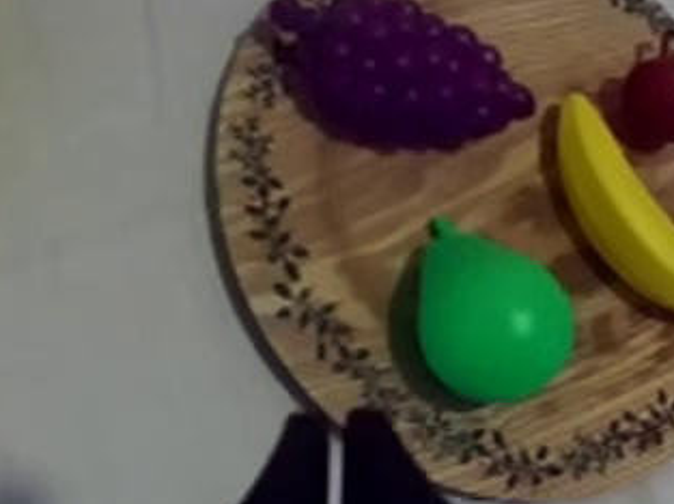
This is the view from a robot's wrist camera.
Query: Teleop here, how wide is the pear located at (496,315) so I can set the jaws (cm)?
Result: Approx. 7.6 cm
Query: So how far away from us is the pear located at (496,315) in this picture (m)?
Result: Approx. 0.369 m
